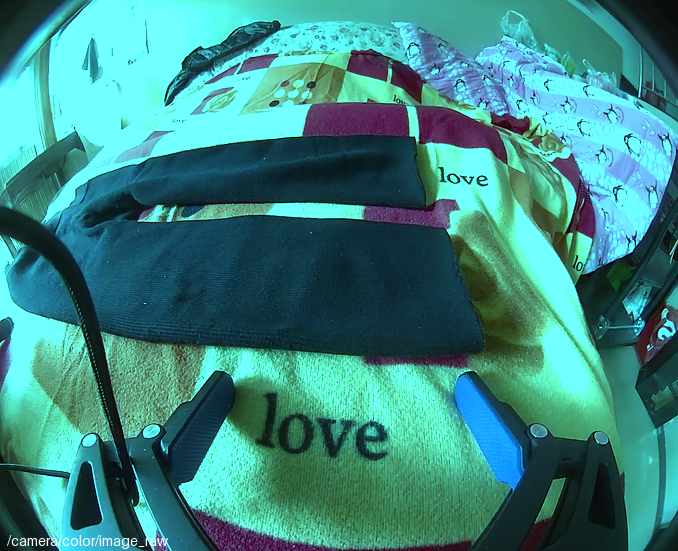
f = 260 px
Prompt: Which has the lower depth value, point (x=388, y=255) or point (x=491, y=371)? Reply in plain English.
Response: Point (x=491, y=371) is nearer.

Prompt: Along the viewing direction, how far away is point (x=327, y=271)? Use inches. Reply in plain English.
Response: That's 5.5 inches.

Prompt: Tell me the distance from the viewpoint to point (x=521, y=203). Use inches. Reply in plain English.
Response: I'd say 8.4 inches.

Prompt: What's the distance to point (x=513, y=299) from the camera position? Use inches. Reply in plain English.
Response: Somewhere near 5.5 inches.

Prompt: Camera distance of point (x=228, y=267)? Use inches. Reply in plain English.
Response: I'd say 5.8 inches.

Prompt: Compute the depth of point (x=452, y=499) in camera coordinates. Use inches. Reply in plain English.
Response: I'd say 2.9 inches.

